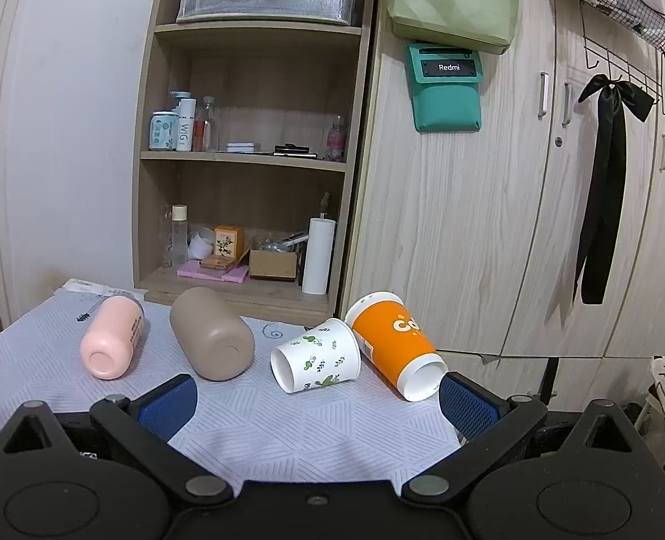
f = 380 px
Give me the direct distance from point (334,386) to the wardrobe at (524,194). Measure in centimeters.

57 cm

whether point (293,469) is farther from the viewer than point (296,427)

No

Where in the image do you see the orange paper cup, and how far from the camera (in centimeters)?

(395,346), 41 cm

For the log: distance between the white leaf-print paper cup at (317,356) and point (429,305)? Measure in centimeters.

45 cm

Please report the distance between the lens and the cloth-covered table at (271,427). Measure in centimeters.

33 cm

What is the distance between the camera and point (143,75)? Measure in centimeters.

68 cm

